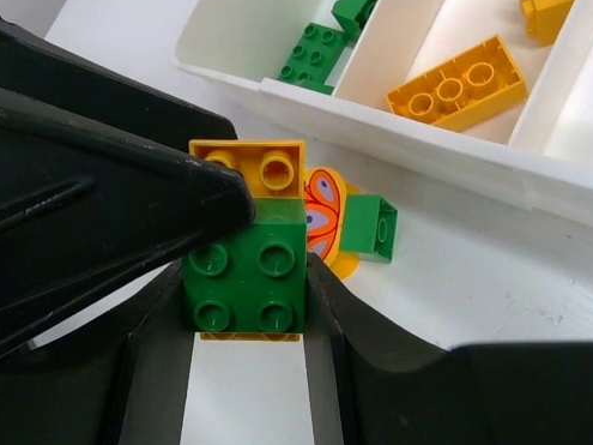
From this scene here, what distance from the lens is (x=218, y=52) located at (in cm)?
28.7

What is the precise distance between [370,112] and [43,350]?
0.151 meters

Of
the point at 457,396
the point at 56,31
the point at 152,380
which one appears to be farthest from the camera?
the point at 56,31

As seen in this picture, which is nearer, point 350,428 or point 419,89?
point 350,428

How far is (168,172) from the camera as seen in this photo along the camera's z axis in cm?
9.7

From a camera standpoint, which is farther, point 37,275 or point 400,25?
point 400,25

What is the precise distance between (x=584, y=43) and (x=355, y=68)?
0.345ft

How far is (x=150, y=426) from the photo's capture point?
0.285 feet

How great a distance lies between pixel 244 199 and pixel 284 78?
0.232m

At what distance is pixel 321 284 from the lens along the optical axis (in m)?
0.113

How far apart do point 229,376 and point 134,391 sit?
0.784ft

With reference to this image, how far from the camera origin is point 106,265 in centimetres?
10.0

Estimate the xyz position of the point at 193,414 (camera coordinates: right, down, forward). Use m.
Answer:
(-0.068, 0.126, 0.310)

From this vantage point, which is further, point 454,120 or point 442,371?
point 454,120

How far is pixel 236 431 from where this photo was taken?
29.2 centimetres

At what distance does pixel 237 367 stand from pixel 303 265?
0.205m

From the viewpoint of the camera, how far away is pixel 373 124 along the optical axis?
19.1cm

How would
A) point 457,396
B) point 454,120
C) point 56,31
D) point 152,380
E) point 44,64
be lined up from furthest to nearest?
point 56,31 > point 454,120 > point 44,64 > point 152,380 > point 457,396

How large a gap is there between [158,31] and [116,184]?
1.271 feet

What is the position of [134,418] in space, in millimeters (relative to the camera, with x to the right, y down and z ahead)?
(-27, 32, 77)

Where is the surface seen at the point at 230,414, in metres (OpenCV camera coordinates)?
(-0.041, 0.119, 0.297)

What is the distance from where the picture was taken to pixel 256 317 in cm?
12.0

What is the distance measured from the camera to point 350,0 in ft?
0.933
